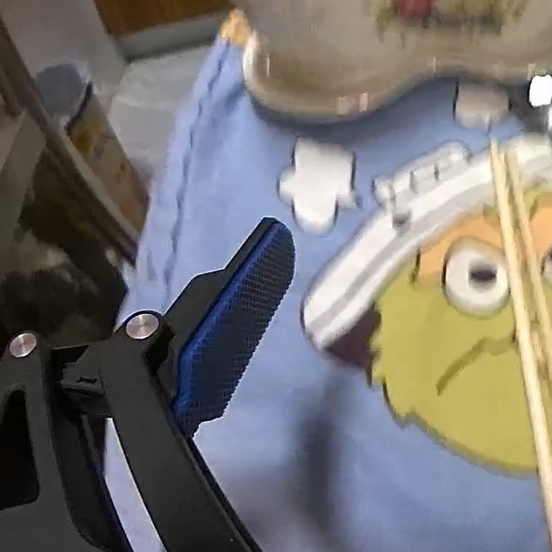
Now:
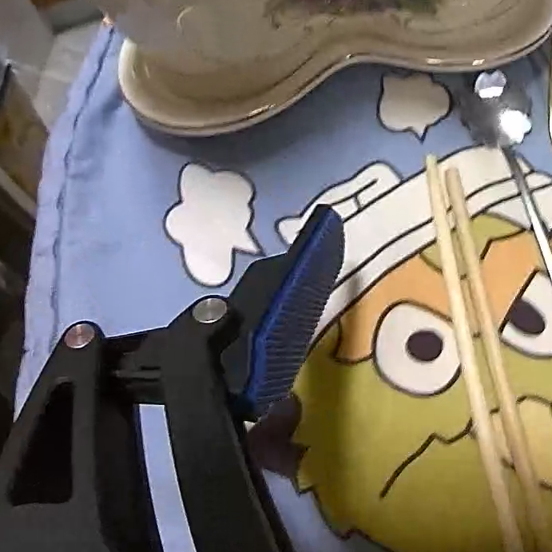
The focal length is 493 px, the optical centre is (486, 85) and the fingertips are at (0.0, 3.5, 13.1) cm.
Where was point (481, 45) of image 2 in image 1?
[533, 56]
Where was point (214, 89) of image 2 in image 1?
[330, 83]
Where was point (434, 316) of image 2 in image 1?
[491, 253]
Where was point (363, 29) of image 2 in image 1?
[445, 42]
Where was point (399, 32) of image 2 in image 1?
[471, 44]
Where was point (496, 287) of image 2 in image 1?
[540, 235]
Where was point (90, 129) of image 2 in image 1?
[214, 112]
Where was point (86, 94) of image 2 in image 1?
[209, 87]
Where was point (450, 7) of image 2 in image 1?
[510, 27]
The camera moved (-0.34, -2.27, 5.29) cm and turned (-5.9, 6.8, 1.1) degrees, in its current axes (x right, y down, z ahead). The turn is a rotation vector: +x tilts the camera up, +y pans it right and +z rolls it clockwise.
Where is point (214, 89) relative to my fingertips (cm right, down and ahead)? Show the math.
In image 1: (330, 83)
Lens distortion: large, but it mostly cancels out here
Corrected for the turn = (330, 83) rotated by (5.9, -6.8, -1.1) degrees = (261, 34)
Shift in y = 34 - 89 = -55 px
Pixels from centre = 34 - 85 = -51 px
Depth = (focal length * move down - pixels from centre * move ahead) / shift = (493 * (-2.27) - (-51) * 5.29) / (-55) = (-1119.11 - (-269.79)) / (-55) = -849.32 / (-55) = 15.4 cm
Right of the camera ≈ -9.5 cm
Down from the camera ≈ 0.1 cm
From the fingertips = (right, down, depth) - fingertips = (-9.5, 0.1, 15.4) - (0.0, 3.5, 13.1) = (-9.5, -3.4, 2.3) cm
Between the fingers? no
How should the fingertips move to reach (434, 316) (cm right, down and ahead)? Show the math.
In image 1: (491, 253)
Lens distortion: too large to triangulate
Estimated depth ≈ 13.4 cm
Right of the camera ≈ -1.5 cm
Down from the camera ≈ 6.8 cm
From the fingertips = (right, down, depth) - fingertips = (-1.5, 6.8, 13.4) - (0.0, 3.5, 13.1) = (-1.5, 3.3, 0.3) cm
Between the fingers? no
